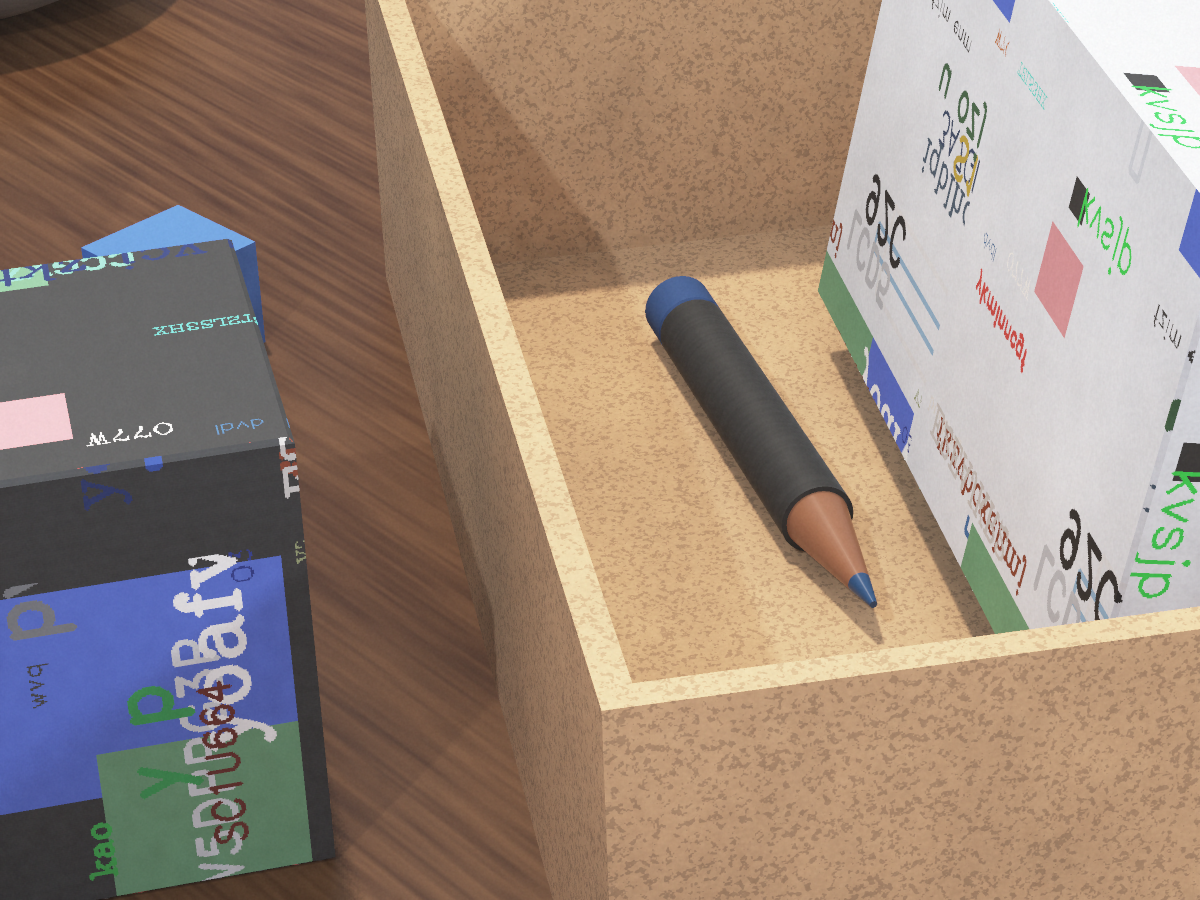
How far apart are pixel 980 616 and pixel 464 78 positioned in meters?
0.17

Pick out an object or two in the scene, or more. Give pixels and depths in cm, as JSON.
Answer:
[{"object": "marker", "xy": [759, 430], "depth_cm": 56.0}]

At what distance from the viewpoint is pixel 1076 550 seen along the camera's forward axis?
18.59 inches

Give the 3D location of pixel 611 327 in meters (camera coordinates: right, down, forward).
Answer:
(0.002, -0.025, 0.620)

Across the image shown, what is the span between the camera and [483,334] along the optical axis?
1.551 feet

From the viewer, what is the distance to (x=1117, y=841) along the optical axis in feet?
1.37

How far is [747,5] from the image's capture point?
62.5 cm

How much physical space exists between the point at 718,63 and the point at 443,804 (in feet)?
0.65

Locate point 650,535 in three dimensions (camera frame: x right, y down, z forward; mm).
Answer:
(9, 15, 555)

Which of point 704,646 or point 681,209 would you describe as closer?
point 704,646

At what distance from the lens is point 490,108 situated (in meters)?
0.63

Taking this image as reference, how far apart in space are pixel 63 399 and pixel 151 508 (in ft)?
0.08

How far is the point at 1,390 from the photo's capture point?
45.7cm

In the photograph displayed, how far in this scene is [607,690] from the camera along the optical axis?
39.3cm

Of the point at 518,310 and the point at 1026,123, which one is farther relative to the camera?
the point at 518,310

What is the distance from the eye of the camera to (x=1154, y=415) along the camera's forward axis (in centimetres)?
44.6

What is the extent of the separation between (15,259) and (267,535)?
9.02 inches

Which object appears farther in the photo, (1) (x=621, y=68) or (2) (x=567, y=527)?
(1) (x=621, y=68)
